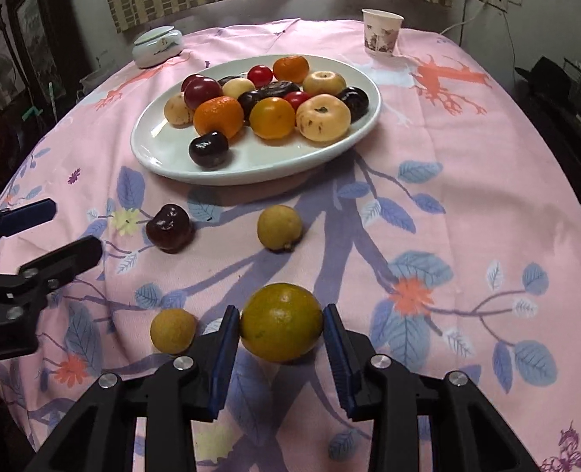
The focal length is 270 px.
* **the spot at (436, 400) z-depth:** 0.061 meters
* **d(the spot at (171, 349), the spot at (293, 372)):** 0.068 meters
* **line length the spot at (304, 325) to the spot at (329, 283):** 0.048 meters
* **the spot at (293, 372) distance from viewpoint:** 0.128 meters
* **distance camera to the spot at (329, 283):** 0.155 meters
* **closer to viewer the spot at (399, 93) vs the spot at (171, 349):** The spot at (171, 349)
